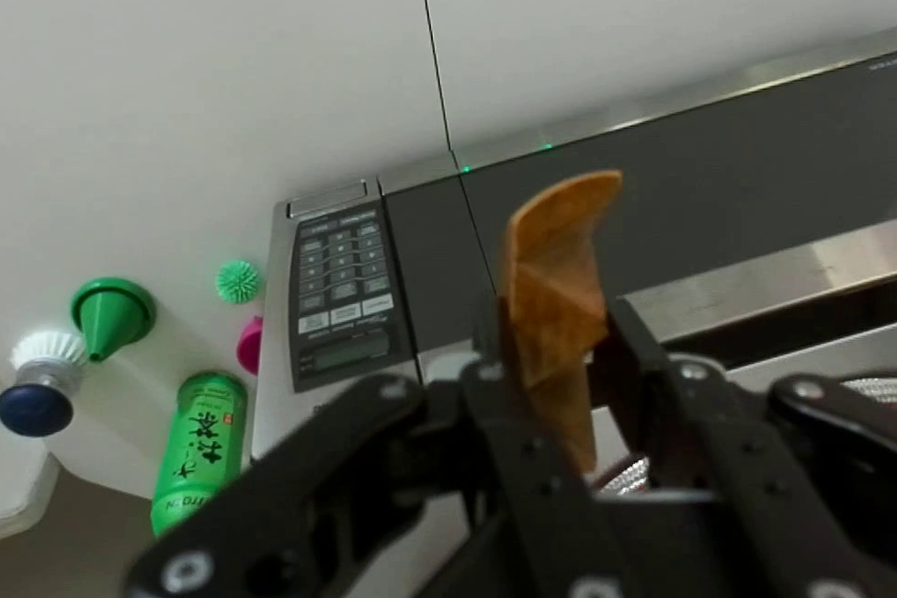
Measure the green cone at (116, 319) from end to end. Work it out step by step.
True span ≈ 6.1 cm
Endpoints: (100, 279), (127, 344)
Span in the image = √((127 - 100)² + (344 - 279)²) = 70 px
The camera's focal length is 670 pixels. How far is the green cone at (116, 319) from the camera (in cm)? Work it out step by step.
Depth = focal length · true span / span in the image = 670 · 6.1 / 70 = 58.4 cm
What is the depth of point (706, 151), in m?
0.458
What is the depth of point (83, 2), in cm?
47.4
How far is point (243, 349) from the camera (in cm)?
62.3
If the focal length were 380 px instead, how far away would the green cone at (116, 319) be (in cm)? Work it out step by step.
Depth = focal length · true span / span in the image = 380 · 6.1 / 70 = 33.1 cm
